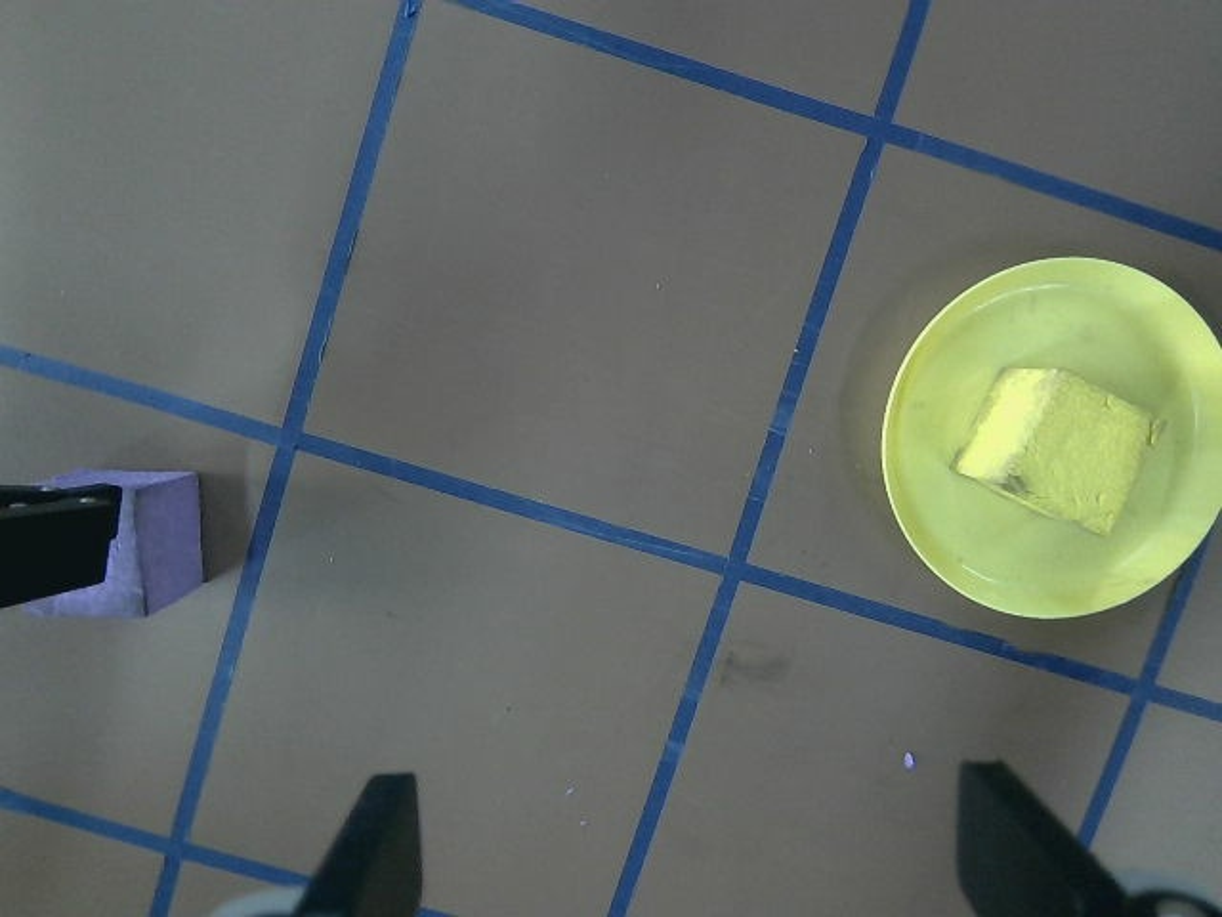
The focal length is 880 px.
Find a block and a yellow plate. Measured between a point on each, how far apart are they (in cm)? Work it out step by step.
Block: at (1058, 444), depth: about 40.5 cm
Yellow plate: at (1089, 316), depth: about 45.9 cm
Offset across the image: about 8.0 cm
Depth offset = 45.9 - 40.5 = 5.4 cm
Straight-line distance = sqrt(offset across the image^2 + depth offset^2) = sqrt(8.0^2 + 5.4^2) = 9.7 cm
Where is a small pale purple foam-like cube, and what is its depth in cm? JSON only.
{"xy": [155, 564], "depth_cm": 41.8}
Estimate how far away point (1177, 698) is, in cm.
48.9
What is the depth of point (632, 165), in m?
0.450
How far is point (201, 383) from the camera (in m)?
0.458
